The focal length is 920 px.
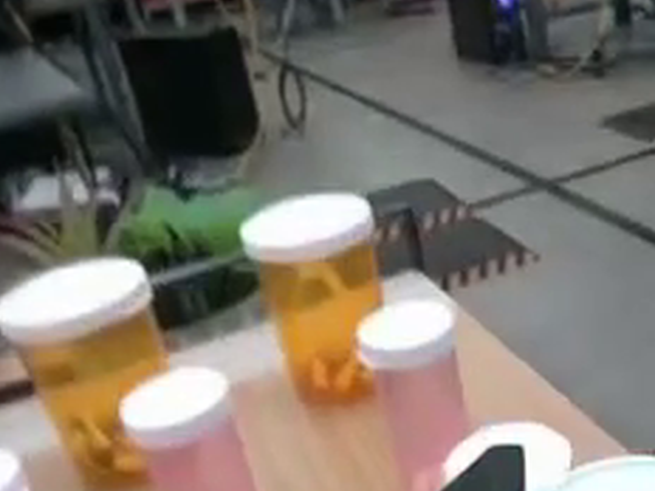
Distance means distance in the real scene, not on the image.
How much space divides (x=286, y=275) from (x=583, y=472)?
0.236m

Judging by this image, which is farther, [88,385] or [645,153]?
[645,153]

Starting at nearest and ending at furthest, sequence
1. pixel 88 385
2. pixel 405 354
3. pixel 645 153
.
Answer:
pixel 405 354
pixel 88 385
pixel 645 153

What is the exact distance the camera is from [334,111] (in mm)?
4590

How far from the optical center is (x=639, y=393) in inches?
75.36

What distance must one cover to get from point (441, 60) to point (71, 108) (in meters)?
4.254

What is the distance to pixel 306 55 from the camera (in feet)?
18.516

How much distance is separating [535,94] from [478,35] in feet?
2.625

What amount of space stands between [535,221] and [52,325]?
8.907 ft

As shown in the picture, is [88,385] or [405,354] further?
[88,385]

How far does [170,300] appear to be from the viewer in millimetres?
489

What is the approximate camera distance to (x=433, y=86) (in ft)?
15.191

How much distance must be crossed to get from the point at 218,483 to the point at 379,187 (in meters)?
3.256

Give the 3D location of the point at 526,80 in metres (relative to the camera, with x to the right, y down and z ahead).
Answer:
(0.971, -0.804, 4.428)

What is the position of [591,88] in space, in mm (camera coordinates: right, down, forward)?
(1194, -717, 4069)

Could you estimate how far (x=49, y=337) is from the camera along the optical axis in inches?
11.81

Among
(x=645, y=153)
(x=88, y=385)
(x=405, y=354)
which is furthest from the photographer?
(x=645, y=153)

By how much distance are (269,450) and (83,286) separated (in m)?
0.080

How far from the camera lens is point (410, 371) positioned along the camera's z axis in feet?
0.791

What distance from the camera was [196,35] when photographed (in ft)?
12.405

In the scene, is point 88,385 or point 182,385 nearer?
point 182,385

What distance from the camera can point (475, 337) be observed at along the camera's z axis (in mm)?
358

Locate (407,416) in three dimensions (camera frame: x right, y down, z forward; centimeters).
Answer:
(2.2, 4.7, 25.1)
